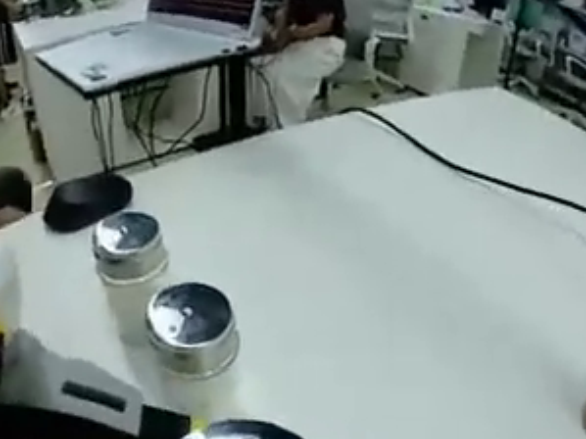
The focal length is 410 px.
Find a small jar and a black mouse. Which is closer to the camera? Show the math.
Small jar: at (128, 243), depth ≈ 24.0 cm
Black mouse: at (83, 200), depth ≈ 40.6 cm
Comparison: 24.0 < 40.6
Closer to the camera: small jar
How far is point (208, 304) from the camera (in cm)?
20.3
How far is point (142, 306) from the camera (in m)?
0.263
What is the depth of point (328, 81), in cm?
213.1
